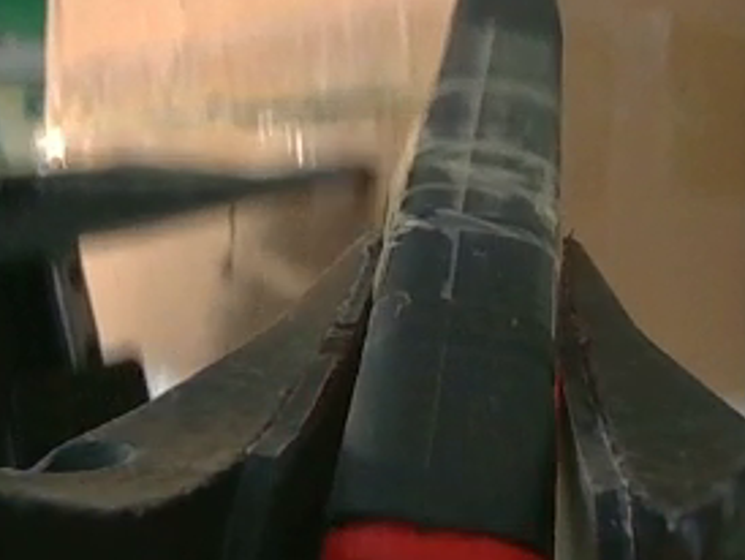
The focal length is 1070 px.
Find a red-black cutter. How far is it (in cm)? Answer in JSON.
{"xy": [444, 482], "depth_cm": 8.5}
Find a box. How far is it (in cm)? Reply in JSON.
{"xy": [251, 6], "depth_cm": 30.5}
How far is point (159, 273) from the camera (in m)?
0.339
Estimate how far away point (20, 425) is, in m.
0.249
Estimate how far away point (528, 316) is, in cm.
9.9
